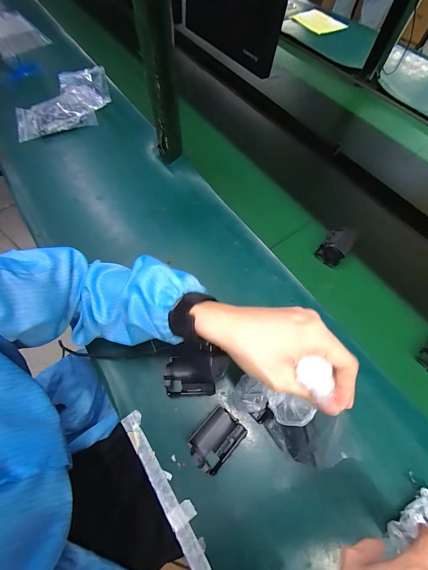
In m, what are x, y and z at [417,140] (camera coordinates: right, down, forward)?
(0.519, -0.368, 0.640)

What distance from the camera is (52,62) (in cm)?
79.2

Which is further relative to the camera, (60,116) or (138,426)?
(60,116)

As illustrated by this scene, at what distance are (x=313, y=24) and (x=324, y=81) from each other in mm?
318

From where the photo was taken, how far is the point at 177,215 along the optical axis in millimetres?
511

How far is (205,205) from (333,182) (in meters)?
0.327

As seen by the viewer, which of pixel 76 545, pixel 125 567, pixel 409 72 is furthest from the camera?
pixel 409 72

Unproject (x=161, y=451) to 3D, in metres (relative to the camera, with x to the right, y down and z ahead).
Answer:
(-0.072, 0.228, 0.342)

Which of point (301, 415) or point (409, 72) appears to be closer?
point (301, 415)

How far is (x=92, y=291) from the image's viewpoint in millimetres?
316

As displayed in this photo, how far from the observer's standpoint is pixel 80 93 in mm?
682

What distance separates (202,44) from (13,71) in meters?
0.605

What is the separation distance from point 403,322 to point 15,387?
0.554 meters

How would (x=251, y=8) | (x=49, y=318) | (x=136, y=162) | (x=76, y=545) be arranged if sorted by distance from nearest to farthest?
(x=49, y=318), (x=76, y=545), (x=136, y=162), (x=251, y=8)

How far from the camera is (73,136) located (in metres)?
0.655

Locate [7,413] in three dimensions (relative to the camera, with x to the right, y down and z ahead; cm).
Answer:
(-20.9, 13.0, 25.3)

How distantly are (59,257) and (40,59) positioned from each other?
0.904m

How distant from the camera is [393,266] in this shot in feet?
1.803

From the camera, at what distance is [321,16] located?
90.3 centimetres

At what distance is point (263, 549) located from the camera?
0.303 m

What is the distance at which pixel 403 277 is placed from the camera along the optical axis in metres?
0.542

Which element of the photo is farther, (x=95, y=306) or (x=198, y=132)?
(x=198, y=132)

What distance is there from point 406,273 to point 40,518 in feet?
2.298
